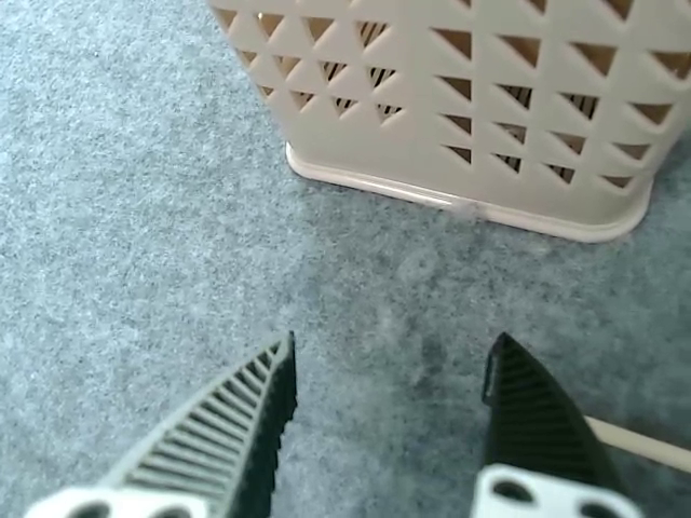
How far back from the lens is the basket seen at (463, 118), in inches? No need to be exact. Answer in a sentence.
I'd say 6 inches.

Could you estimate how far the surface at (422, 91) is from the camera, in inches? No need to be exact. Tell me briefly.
5 inches or so.

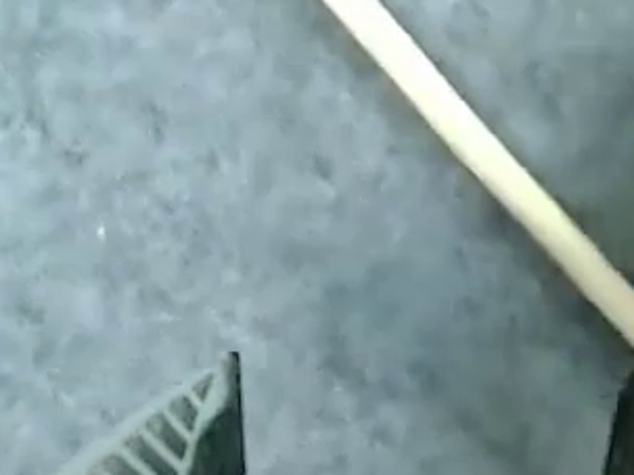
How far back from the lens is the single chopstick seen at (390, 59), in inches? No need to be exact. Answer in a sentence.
I'd say 5 inches.

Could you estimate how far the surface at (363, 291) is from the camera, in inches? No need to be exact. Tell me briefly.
6 inches or so.

